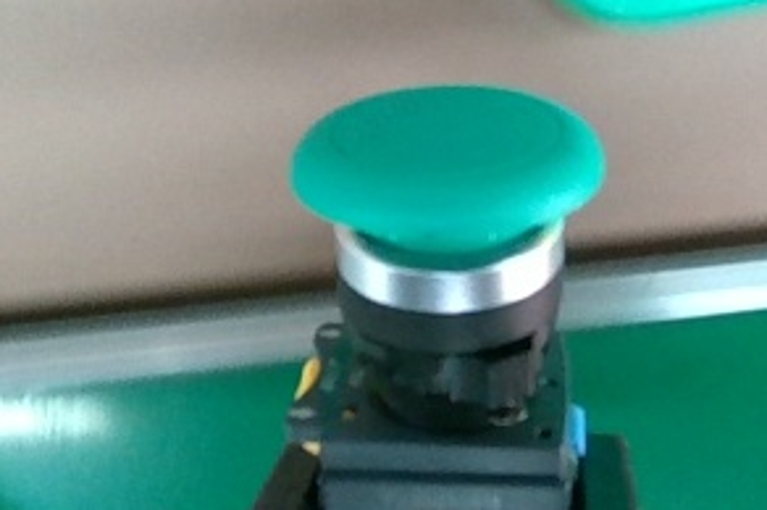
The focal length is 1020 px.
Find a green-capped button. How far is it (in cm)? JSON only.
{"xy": [437, 172], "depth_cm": 13.0}
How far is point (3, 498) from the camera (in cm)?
26.0
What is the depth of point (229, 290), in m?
0.322
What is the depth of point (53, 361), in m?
0.262
